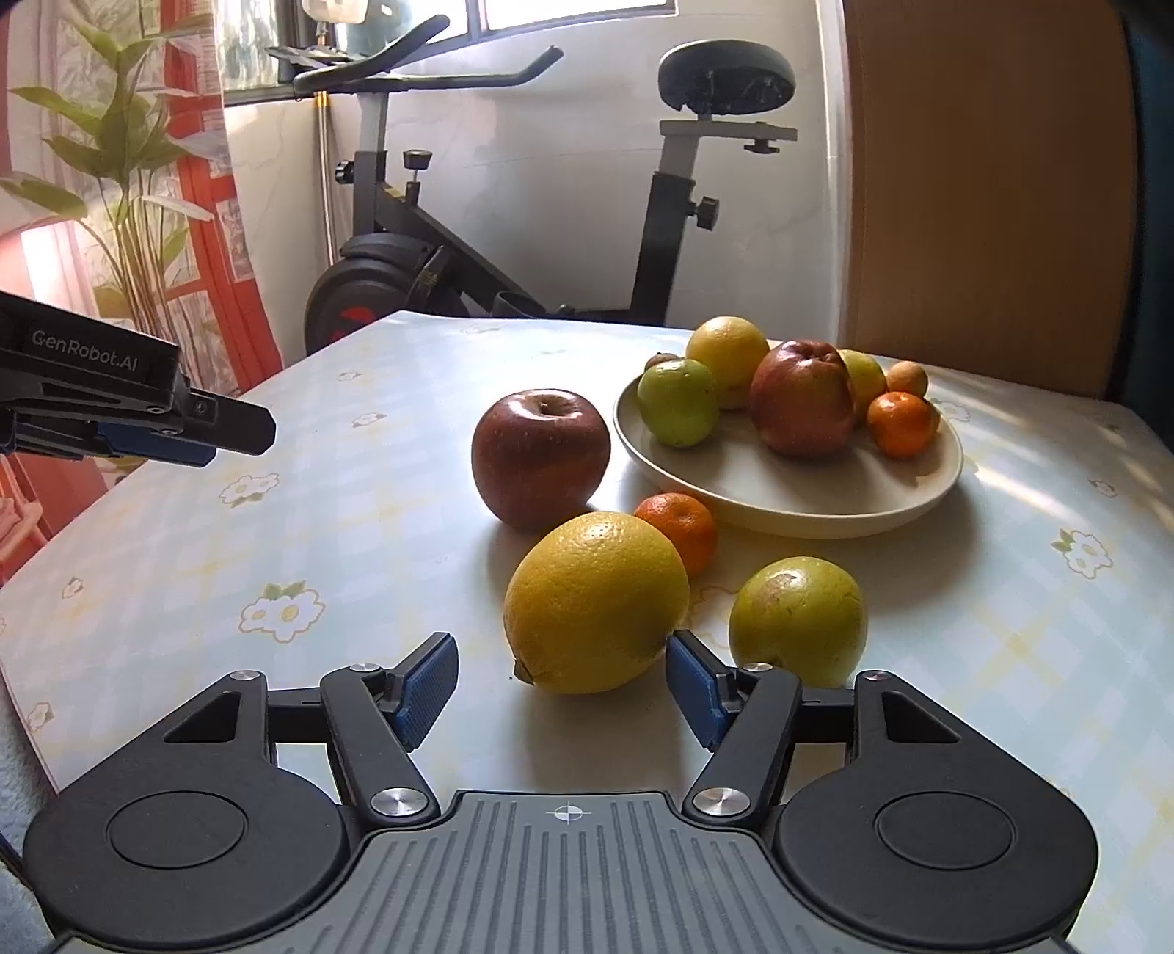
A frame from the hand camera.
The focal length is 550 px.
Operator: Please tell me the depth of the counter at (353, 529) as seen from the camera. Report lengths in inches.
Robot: 10.8 in
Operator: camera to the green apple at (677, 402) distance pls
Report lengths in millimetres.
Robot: 280 mm
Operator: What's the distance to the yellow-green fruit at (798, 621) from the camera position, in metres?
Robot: 0.148 m
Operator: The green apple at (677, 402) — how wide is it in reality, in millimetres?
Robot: 44 mm
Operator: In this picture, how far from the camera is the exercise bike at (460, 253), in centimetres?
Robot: 91.5 cm
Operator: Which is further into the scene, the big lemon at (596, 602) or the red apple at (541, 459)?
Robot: the red apple
